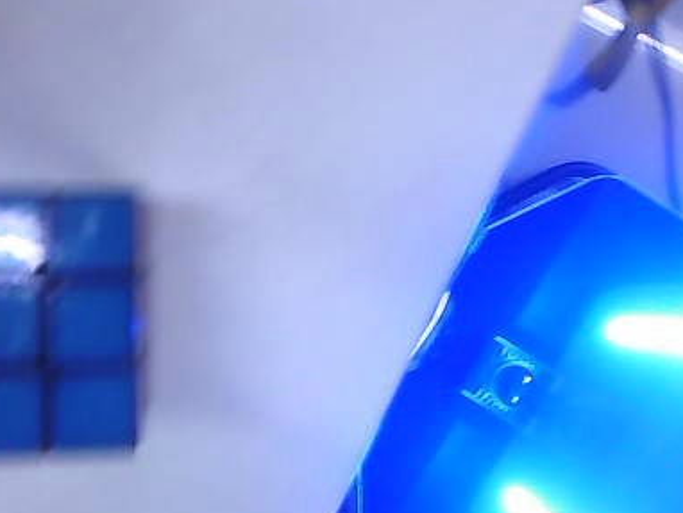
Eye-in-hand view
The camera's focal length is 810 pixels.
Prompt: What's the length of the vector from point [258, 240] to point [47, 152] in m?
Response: Somewhere around 0.065m.

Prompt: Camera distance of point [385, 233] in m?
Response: 0.244m from the camera.

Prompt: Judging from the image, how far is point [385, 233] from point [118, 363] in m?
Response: I get 0.097m.

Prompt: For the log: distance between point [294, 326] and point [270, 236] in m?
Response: My estimate is 0.027m.

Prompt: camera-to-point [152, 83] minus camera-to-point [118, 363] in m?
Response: Looks like 0.054m.

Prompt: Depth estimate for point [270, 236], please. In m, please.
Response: Depth: 0.238m.

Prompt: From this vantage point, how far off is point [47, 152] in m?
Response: About 0.226m from the camera.

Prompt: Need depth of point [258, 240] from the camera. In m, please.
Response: Around 0.238m.

